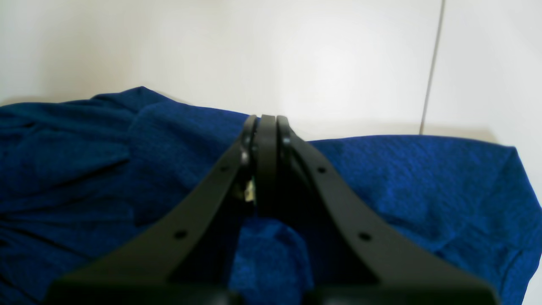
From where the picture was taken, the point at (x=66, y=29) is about 17.9 cm away.
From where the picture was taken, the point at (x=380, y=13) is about 13.9 cm away.
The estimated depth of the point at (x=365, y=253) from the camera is 5.0 cm.
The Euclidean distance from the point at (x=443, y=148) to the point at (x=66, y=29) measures 28.6 cm.
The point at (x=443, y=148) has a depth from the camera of 14.3 cm.
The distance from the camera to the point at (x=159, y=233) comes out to 5.6 cm.
